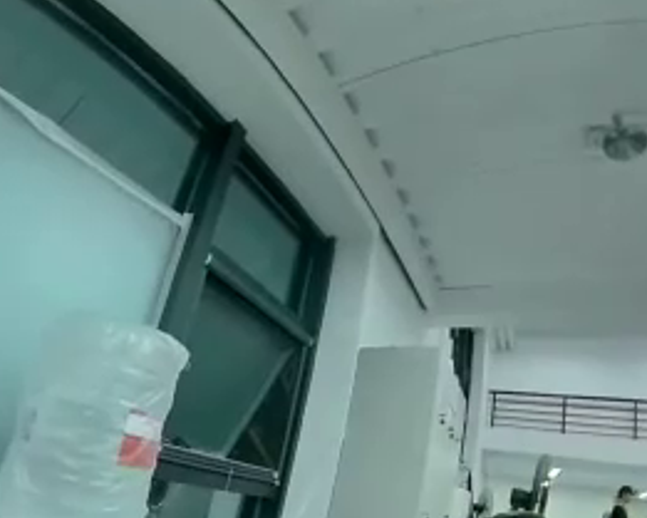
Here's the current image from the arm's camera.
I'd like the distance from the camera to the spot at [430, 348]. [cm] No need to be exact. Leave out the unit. 177
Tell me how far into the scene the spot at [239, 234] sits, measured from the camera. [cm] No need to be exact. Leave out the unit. 195
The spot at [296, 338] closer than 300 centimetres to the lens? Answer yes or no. yes
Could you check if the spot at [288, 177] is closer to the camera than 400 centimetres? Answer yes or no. yes
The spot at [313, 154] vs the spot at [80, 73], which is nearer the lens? spot at [80, 73]
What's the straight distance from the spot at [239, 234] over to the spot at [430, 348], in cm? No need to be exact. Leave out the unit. 109
